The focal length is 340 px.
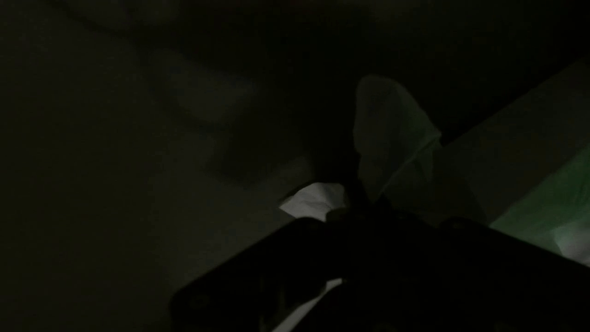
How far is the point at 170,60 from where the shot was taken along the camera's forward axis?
0.15 meters

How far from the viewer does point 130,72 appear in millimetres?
151

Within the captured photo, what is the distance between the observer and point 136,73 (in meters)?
0.15

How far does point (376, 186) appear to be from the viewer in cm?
15.3

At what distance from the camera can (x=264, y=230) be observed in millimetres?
237

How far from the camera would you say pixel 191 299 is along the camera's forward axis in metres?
0.09
